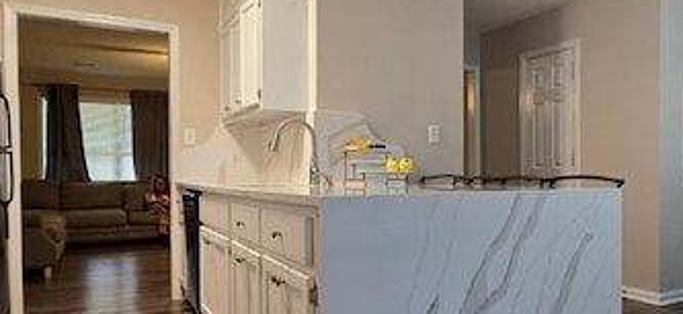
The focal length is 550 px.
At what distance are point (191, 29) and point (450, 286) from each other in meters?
3.40

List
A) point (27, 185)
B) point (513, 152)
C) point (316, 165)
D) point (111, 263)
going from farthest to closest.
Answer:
point (27, 185) > point (111, 263) > point (513, 152) > point (316, 165)

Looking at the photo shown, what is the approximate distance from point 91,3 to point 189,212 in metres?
1.67

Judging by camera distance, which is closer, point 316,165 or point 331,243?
point 331,243

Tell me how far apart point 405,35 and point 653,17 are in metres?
1.77

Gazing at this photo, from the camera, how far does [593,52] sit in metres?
4.12

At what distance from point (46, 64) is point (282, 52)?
584 cm

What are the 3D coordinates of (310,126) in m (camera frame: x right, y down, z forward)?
(-0.16, -0.18, 3.46)

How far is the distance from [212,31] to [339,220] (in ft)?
10.8

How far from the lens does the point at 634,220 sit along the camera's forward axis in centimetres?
372

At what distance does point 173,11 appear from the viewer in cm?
442

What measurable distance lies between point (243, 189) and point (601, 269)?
1.46 meters

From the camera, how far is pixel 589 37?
4.16 metres

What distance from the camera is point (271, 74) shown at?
346cm

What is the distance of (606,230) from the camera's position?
1921 mm

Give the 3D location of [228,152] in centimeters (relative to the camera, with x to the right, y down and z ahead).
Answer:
(-80, -2, 448)

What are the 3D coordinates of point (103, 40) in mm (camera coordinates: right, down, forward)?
(-2478, -1254, 6767)

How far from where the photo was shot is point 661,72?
353 centimetres

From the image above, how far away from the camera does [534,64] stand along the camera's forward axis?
486 centimetres

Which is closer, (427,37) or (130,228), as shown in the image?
(427,37)

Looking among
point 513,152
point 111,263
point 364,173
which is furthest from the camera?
point 111,263

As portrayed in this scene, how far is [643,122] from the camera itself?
3642 mm
